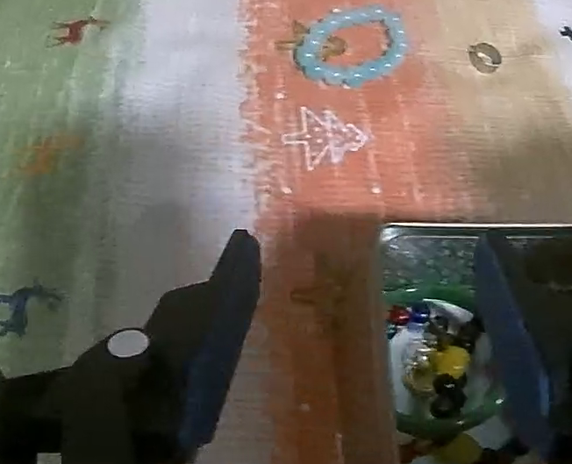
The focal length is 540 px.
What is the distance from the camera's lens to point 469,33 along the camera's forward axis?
0.32 meters

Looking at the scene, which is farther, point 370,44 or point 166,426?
point 370,44

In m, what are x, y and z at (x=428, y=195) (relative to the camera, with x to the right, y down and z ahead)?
(0.072, -0.018, 0.266)

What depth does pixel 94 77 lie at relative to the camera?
0.894 ft

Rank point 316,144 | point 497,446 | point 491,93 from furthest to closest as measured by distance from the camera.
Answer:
1. point 491,93
2. point 316,144
3. point 497,446

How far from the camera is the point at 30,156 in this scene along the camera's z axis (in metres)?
0.25

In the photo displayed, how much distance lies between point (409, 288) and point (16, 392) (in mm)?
185

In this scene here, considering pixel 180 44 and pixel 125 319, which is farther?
pixel 180 44

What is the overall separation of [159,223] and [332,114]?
10.8 cm

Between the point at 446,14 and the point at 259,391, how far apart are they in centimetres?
26.4

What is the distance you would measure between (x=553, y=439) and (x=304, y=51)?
10.58 inches

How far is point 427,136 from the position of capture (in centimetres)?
28.2

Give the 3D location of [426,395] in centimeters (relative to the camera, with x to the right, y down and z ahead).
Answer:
(5.7, 7.1, 21.7)

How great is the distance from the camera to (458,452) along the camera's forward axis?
0.21 m

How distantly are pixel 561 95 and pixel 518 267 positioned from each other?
257 mm

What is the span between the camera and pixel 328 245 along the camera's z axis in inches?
9.81

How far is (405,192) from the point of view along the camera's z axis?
0.870 feet

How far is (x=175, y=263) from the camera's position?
0.23 metres

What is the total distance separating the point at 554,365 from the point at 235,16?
0.28 meters

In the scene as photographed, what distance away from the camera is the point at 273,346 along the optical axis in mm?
227

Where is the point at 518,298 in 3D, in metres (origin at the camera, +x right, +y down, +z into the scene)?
(0.042, 0.014, 0.092)

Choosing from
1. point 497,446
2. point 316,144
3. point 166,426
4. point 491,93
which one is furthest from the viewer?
point 491,93

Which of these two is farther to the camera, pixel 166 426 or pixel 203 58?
pixel 203 58
